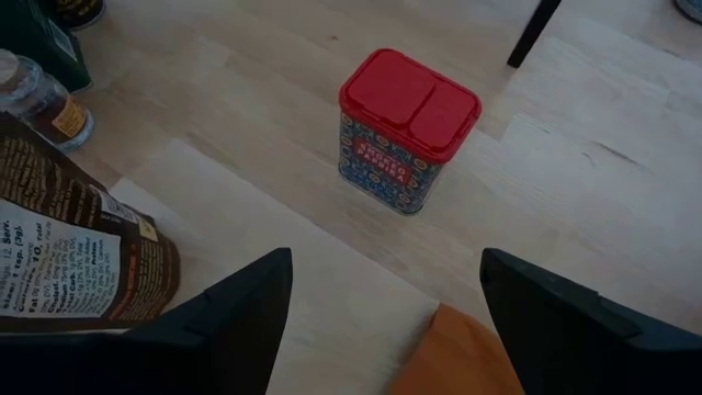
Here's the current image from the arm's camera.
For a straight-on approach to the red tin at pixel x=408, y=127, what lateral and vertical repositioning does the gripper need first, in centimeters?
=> 1.6 to the right / 2.6 up
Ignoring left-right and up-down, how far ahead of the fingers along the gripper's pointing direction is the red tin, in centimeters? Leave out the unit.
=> 8.2
